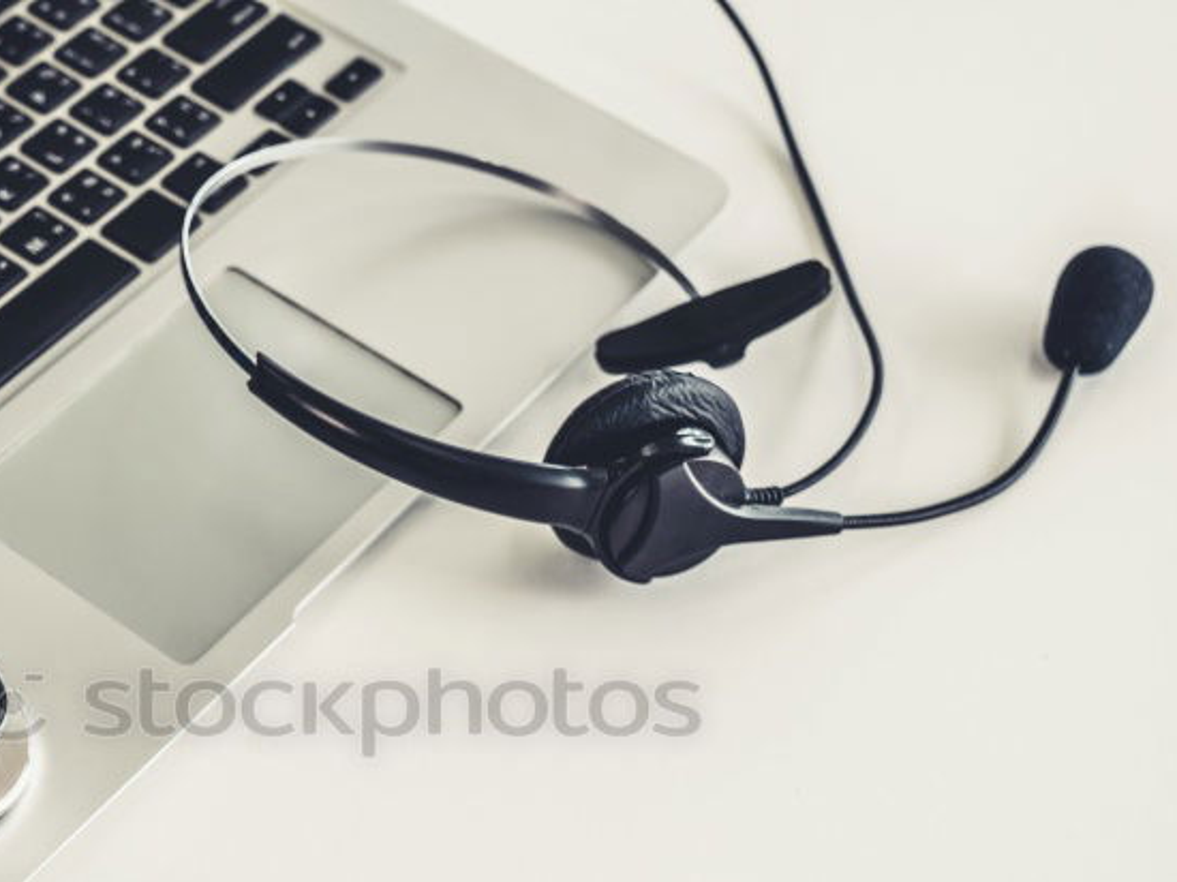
Using depth, how far is the surface at (925, 741) from the headset headband @ (390, 439)? I need it in cm. No need to be exact.
Answer:
17 centimetres.
Compute the depth of the headset headband @ (390, 439) in camera coordinates. I need it in cm. No need to be exact.
Answer:
65 centimetres.
Work out how far the surface at (902, 538) is from the camera's viewpoint. I need it in cm. No need to be exact.
Answer:
71 centimetres.
